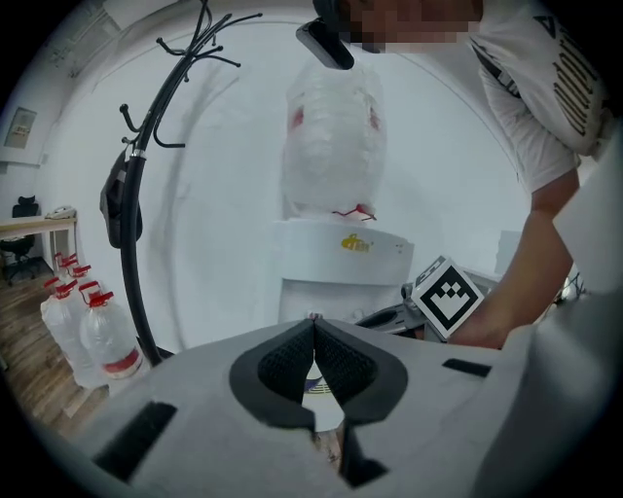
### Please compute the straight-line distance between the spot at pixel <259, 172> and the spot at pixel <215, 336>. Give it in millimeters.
Somewhere around 741 mm.

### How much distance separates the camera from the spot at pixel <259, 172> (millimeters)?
The depth is 486 mm.

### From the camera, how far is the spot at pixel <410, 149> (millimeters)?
It's roughly 536 mm from the lens.

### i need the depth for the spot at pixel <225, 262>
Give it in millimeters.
Roughly 518 mm.

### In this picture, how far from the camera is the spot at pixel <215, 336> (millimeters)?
Roughly 557 mm from the viewpoint.

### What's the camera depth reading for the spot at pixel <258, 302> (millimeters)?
Roughly 552 mm.

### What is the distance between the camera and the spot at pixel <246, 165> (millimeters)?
477 mm from the camera.

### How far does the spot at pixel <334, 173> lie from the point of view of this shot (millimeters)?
The camera is 292 mm from the spot at pixel <334, 173>.

